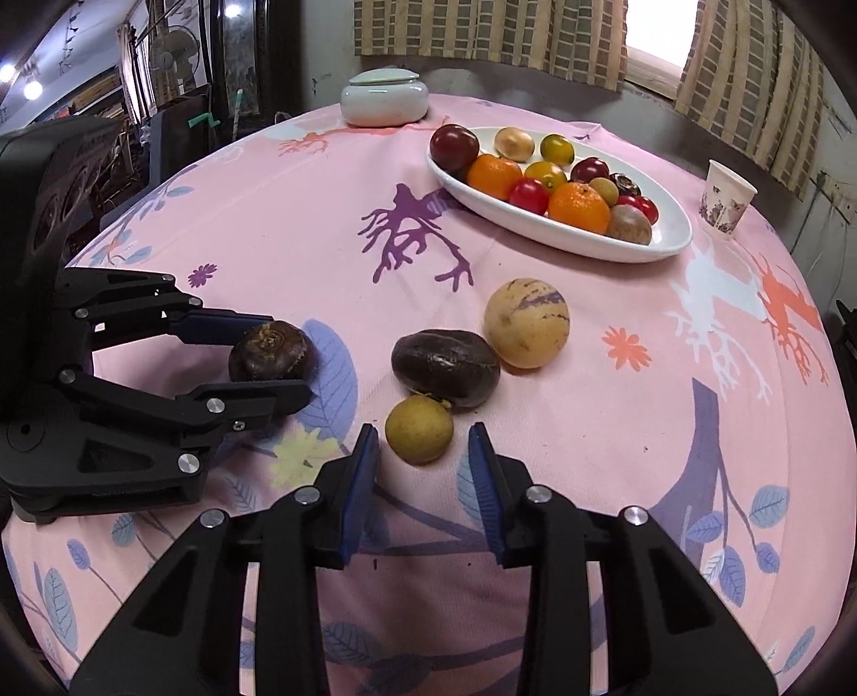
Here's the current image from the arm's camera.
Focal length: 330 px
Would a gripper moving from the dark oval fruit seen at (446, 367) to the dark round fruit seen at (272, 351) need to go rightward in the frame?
no
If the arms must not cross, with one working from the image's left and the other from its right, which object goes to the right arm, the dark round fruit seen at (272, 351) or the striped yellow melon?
the striped yellow melon
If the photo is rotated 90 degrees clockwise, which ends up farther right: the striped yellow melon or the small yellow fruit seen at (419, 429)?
the striped yellow melon
